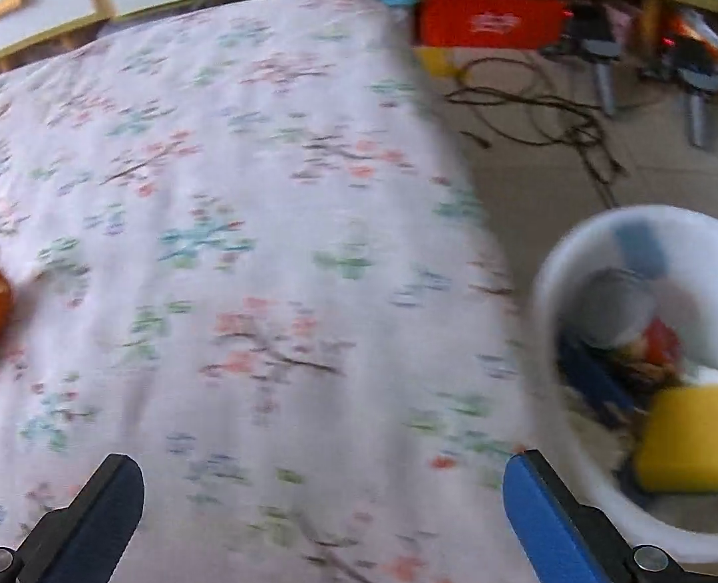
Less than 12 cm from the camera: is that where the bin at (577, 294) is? no
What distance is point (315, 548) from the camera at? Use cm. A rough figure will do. The camera is 15 cm from point (315, 548).
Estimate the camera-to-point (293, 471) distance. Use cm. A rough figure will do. 16 cm, roughly.
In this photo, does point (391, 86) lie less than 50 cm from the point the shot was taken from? yes
